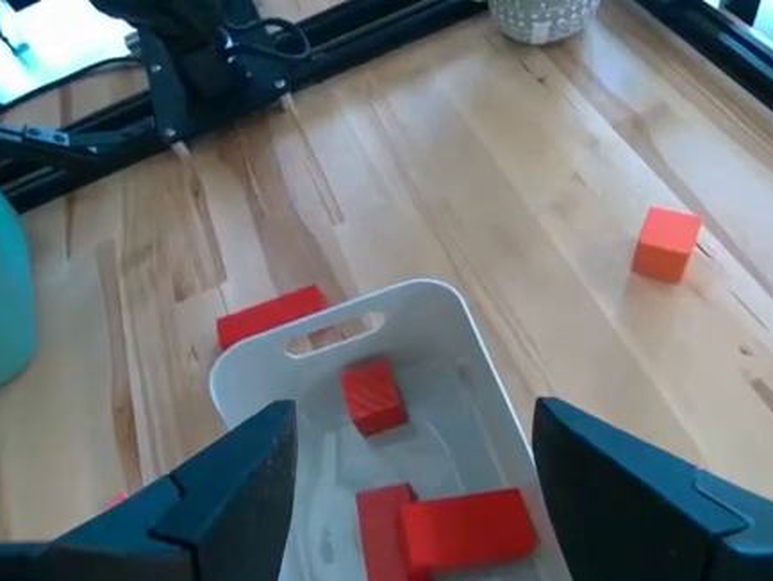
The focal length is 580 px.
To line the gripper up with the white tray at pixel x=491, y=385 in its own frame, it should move 5.1 centimetres right and 7.1 centimetres down.
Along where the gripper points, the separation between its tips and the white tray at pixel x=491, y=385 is 15.8 centimetres.
